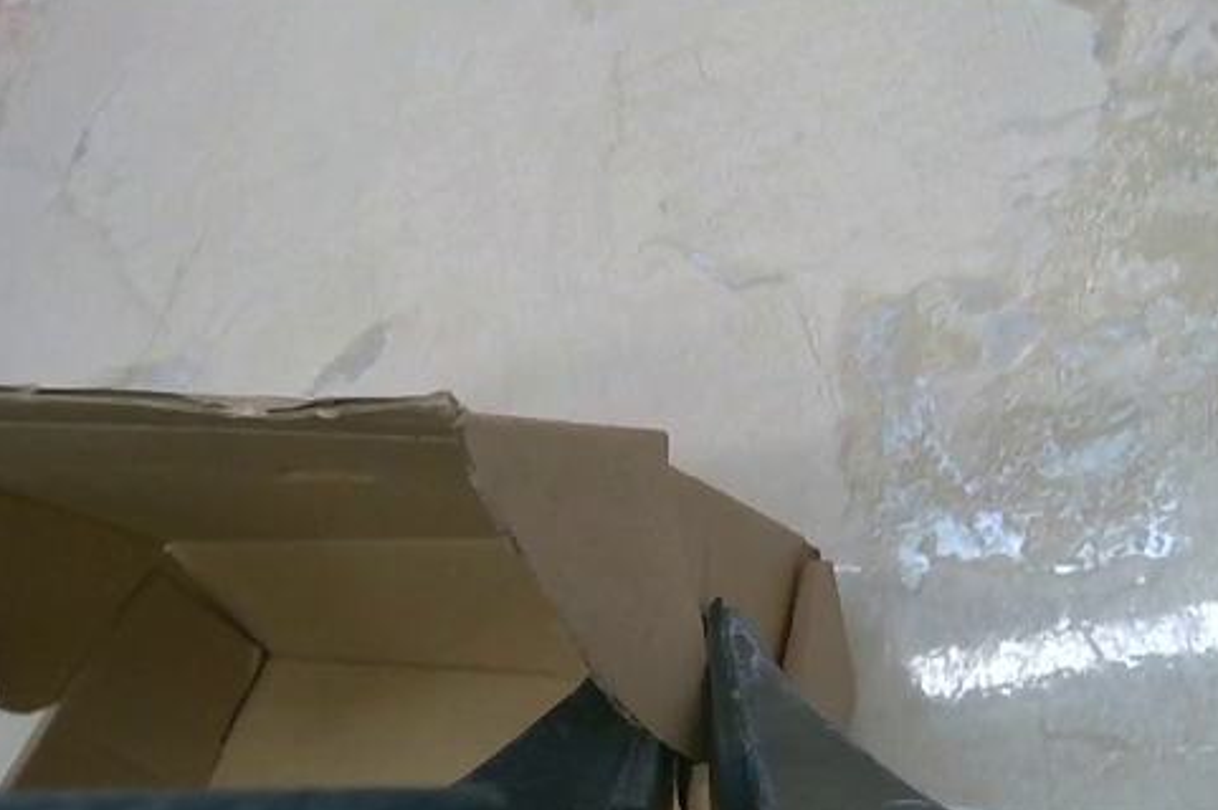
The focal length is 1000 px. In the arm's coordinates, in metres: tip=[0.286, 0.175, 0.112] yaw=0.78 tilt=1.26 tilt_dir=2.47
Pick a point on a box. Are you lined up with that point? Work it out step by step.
Box: pixel (241, 591)
Going straight down, the gripper lands at: (842, 722)
Gap right in the image: about -0.147 m
Gap up in the image: about 0.036 m
Image right, in the arm's axes = (cos(yaw), sin(yaw)) = (cos(0.78), sin(0.78)) = (0.711, 0.703)
Image up, in the arm's axes = (-sin(yaw), cos(yaw)) = (-0.703, 0.711)
Move = gap right * image right + gap up * image up = -0.147 * (0.711, 0.703) + 0.036 * (-0.703, 0.711) = (-0.130, -0.078) m
Target = tip + move = (0.286, 0.175) + (-0.130, -0.078) = (0.156, 0.097) m
Length of the move = sqrt((-0.130)^2 + (-0.078)^2) = 0.152 m
Lined up (within 0.02 m)? 0.152 >= 0.02, so no
